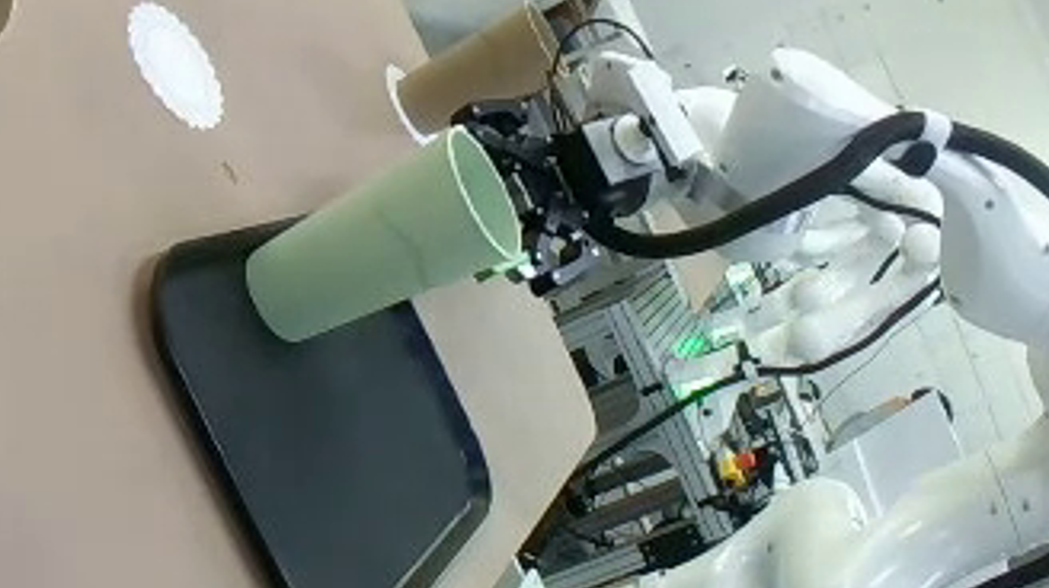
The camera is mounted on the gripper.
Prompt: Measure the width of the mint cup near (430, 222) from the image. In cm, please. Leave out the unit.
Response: 7.0

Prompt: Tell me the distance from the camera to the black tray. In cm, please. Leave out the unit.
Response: 74.0

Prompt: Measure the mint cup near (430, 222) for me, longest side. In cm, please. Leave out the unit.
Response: 17.1

